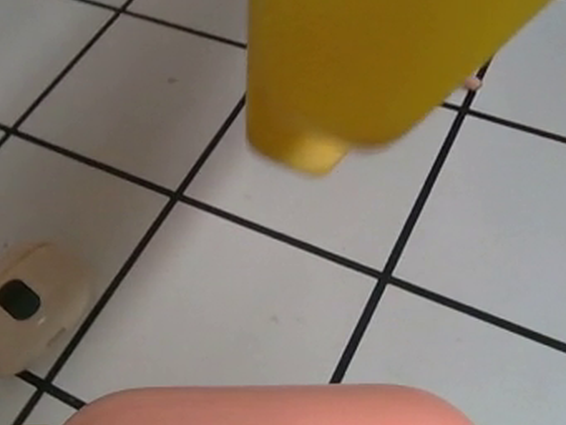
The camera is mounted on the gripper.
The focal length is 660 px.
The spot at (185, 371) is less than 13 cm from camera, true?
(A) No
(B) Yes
(A) No
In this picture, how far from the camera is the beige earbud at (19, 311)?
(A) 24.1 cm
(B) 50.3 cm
(A) 24.1 cm
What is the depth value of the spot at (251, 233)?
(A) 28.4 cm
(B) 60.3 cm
(A) 28.4 cm
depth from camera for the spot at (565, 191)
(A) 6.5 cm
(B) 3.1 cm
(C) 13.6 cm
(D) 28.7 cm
(D) 28.7 cm
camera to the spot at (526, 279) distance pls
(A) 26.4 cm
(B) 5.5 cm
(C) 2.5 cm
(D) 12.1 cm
(A) 26.4 cm
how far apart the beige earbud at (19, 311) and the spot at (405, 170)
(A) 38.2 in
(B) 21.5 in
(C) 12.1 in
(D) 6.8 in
(D) 6.8 in
